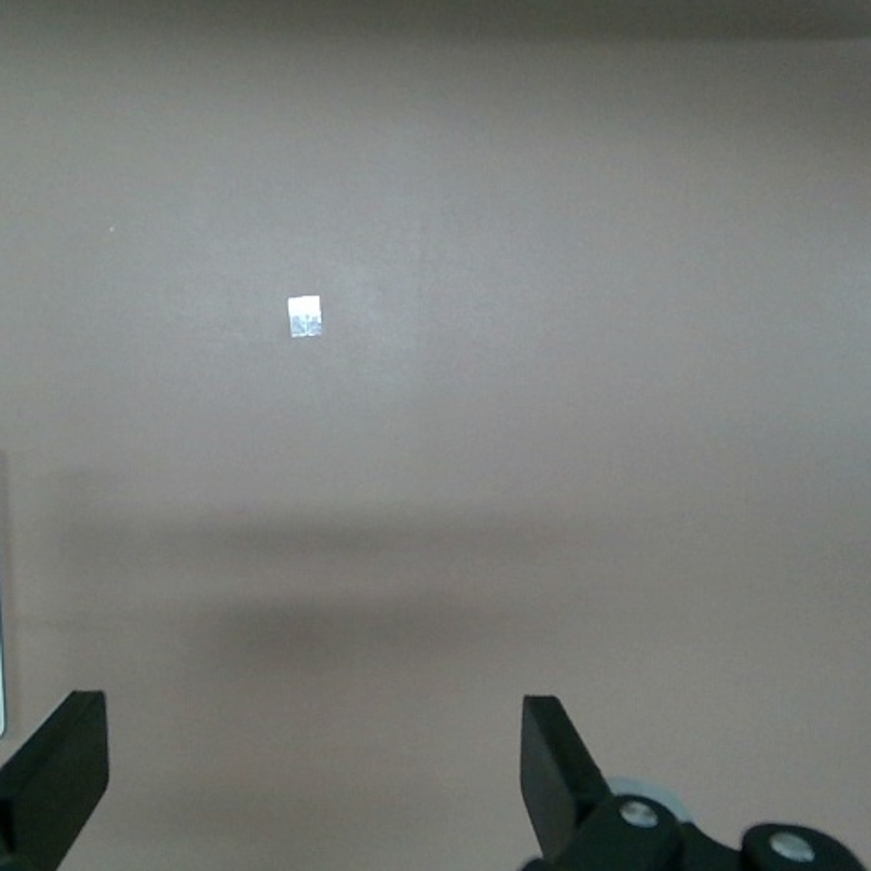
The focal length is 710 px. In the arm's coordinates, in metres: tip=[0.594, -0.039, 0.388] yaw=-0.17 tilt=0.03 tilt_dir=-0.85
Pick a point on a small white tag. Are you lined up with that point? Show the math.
Small white tag: pixel (305, 318)
Spot straight below the gripper: (339, 469)
Offset right in the image ~ -0.024 m
Offset up in the image ~ 0.120 m
Image right, in the arm's axes = (cos(yaw), sin(yaw)) = (cos(-0.17), sin(-0.17)) = (0.986, -0.169)
Image up, in the arm's axes = (-sin(yaw), cos(yaw)) = (0.169, 0.986)
Move = offset right * image right + offset up * image up = -0.024 * (0.986, -0.169) + 0.120 * (0.169, 0.986) = (-0.003, 0.122) m
New position = tip + move = (0.594, -0.039) + (-0.003, 0.122) = (0.591, 0.083) m
Length of the move = sqrt((-0.003)**2 + 0.122**2) = 0.122 m
Lined up (within 0.02 m)? 0.122 >= 0.02, so no
